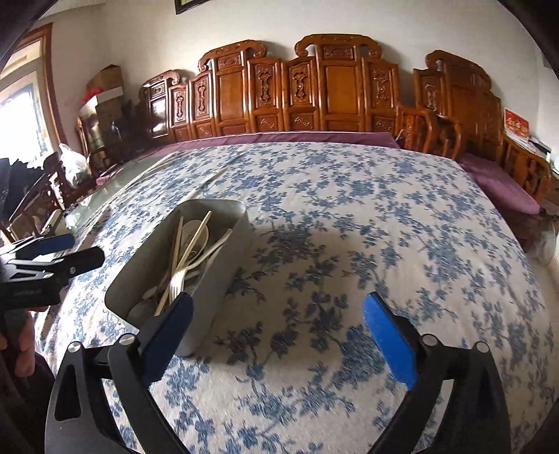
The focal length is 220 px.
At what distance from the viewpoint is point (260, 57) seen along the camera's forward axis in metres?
1.006

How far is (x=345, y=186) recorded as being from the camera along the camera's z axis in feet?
1.312

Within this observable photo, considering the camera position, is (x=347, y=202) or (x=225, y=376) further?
(x=347, y=202)

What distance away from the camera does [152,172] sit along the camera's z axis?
629 millimetres

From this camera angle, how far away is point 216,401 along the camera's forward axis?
14.7 centimetres

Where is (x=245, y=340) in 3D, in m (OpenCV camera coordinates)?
(-0.033, 0.105, 0.196)

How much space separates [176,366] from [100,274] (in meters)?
0.250

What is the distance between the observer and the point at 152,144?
1.525 m

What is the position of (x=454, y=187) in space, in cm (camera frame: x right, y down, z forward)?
(41.5, -11.5, 37.2)

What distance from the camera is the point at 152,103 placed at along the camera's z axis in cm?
134.7

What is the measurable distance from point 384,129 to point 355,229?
1065mm

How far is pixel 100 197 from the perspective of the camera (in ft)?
1.909

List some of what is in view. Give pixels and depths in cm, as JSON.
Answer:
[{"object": "tray", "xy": [224, 265], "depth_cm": 23.2}]

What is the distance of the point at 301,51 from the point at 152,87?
1260 mm

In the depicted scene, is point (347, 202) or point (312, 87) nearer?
point (347, 202)

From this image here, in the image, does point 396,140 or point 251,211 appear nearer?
point 251,211

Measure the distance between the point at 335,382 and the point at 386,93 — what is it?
4.389 feet

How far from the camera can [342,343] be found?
7.16 inches
